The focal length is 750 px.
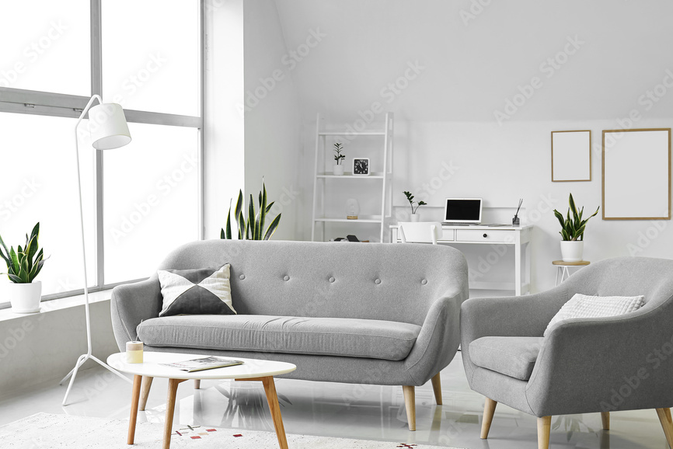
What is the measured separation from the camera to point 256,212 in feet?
21.1

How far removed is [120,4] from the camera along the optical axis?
5.30 m

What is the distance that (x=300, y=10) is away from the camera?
659cm

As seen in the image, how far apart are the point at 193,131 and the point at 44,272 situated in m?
1.95

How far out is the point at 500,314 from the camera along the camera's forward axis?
11.2 feet

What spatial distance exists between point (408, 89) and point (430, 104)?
0.83ft

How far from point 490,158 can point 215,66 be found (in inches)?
104

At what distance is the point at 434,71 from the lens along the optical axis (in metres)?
6.74

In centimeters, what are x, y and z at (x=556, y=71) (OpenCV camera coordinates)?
(188, -131, 648)

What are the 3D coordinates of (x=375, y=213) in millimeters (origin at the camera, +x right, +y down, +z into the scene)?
(382, -110, 7362)

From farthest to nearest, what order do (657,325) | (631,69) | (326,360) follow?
(631,69)
(326,360)
(657,325)

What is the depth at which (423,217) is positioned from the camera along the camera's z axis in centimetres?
719

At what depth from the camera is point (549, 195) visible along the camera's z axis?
6.86 meters

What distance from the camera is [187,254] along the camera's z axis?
14.2ft

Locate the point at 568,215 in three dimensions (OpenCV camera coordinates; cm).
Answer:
(194, -7, 635)

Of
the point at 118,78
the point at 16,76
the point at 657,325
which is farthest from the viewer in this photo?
the point at 118,78

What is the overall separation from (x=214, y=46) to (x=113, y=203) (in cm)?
167

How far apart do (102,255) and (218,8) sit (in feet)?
7.52

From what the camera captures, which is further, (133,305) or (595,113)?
(595,113)

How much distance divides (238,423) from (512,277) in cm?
414

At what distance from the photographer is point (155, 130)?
5708 millimetres

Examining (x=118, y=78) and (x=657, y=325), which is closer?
(x=657, y=325)

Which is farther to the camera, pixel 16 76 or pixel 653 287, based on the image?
pixel 16 76
